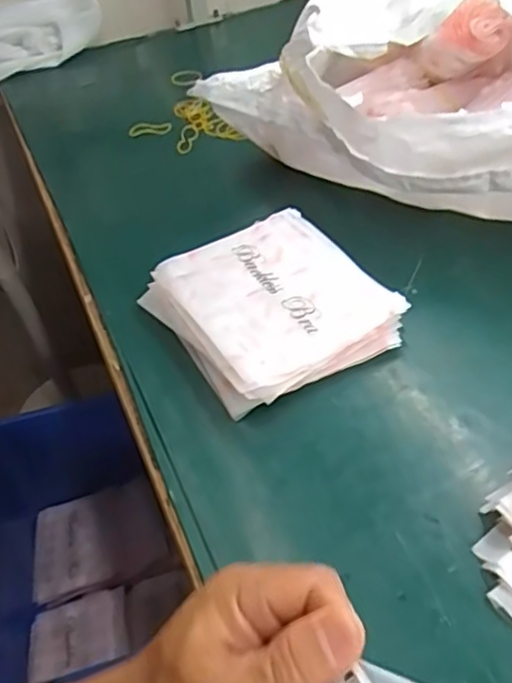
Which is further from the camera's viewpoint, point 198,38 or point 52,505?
point 52,505

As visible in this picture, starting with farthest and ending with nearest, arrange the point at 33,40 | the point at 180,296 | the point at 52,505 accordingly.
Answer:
the point at 52,505, the point at 33,40, the point at 180,296

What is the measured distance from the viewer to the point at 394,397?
1.671 ft

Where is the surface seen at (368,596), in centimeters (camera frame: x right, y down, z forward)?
(6.9, 15.5, 40.3)

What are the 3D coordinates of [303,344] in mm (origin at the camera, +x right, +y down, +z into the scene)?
(39, 2, 526)

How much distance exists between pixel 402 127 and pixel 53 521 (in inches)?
42.67

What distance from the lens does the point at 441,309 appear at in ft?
1.91

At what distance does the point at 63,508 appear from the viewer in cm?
135.0

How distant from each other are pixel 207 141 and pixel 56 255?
0.54 metres

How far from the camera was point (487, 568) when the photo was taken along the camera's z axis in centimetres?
40.4

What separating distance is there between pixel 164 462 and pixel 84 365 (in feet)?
3.74

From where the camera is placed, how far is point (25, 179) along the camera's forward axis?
1.34 metres

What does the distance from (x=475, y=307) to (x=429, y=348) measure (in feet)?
0.24

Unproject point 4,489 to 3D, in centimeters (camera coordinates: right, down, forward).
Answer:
(-47.8, 28.1, 126.2)

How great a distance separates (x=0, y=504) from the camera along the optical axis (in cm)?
128.3

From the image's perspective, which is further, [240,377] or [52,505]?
[52,505]

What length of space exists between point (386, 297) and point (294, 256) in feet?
0.34

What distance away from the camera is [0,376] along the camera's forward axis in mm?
1590

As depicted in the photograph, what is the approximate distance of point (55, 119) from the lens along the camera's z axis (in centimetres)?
112.0

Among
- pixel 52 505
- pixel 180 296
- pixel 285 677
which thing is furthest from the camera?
pixel 52 505

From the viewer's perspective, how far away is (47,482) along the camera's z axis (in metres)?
1.27

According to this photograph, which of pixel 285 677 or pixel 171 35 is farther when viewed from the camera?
pixel 171 35

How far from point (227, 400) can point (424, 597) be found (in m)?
0.21
